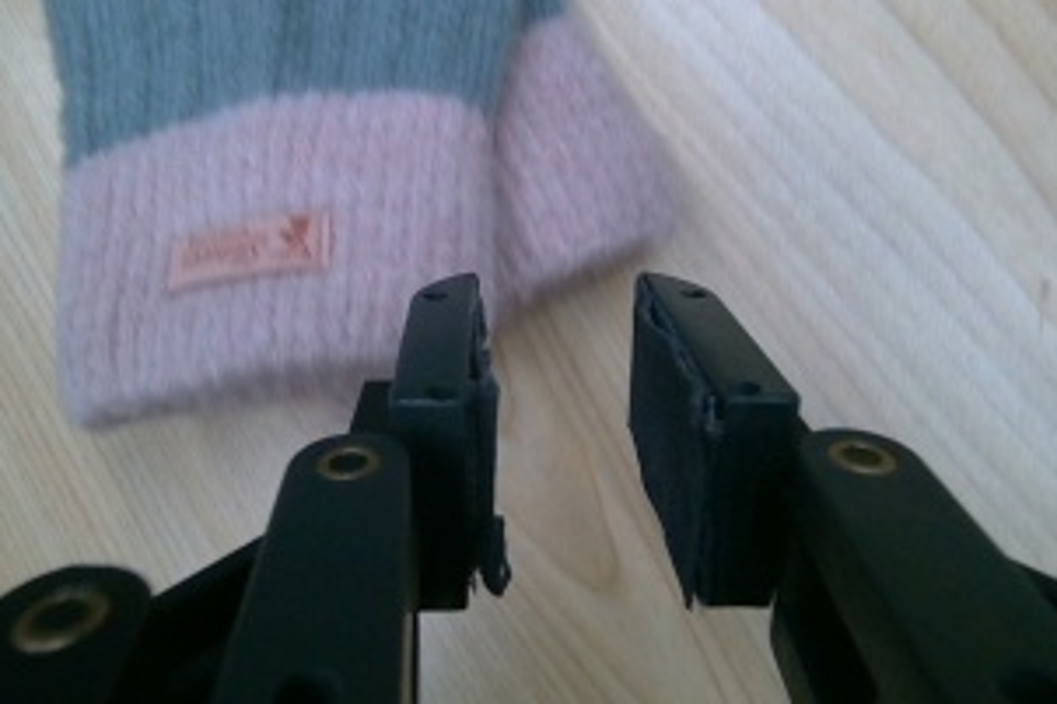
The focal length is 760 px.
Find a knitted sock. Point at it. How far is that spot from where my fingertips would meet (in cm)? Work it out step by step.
Where the fingertips would meet: at (551, 342), depth ≈ 11.2 cm
Knitted sock: at (582, 194), depth ≈ 15.8 cm
Ahead = object depth − fingertip depth = 15.8 − 11.2 = 4.6 cm
Right of the fingertips ≈ 1.0 cm
Down from the fingertips ≈ -2.7 cm
Total distance = √(ahead² + right² + down²) = √(4.6² + 1.0² + (-2.7)²) = 5.4 cm
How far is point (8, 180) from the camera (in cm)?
17.1
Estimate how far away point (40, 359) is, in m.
0.16
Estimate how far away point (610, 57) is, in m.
0.16
